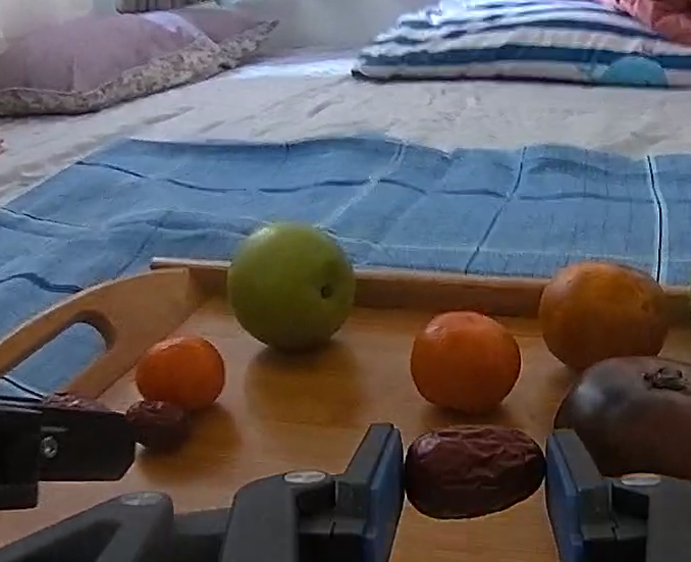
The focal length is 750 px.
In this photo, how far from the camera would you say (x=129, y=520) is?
0.09 meters

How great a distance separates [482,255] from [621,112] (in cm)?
50.7

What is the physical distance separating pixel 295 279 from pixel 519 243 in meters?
0.18

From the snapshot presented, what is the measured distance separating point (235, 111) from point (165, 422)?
83.2 cm

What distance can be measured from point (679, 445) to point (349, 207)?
0.36 m

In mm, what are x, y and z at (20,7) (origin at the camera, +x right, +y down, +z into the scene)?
(-678, -537, 1380)

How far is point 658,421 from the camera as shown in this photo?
0.649 feet

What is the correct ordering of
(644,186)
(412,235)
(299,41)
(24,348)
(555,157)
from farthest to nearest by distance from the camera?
(299,41)
(555,157)
(644,186)
(412,235)
(24,348)

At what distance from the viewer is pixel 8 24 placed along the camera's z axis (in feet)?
4.47

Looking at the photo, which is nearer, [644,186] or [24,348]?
[24,348]

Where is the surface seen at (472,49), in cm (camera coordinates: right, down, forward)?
(18.5, -34.9, 110.1)

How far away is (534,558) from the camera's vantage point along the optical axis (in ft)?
0.70

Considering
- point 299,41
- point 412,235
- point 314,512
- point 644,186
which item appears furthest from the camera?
point 299,41

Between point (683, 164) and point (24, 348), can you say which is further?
point (683, 164)

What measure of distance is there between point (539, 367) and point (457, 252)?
149 millimetres

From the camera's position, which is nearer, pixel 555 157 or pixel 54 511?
pixel 54 511

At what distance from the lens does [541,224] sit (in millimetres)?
476

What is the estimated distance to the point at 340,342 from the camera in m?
0.35

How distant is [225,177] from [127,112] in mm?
512

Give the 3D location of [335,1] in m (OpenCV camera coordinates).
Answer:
(-0.036, -0.647, 1.696)

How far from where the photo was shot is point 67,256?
0.50 metres

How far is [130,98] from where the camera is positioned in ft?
4.45

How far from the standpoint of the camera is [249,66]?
156.8 centimetres
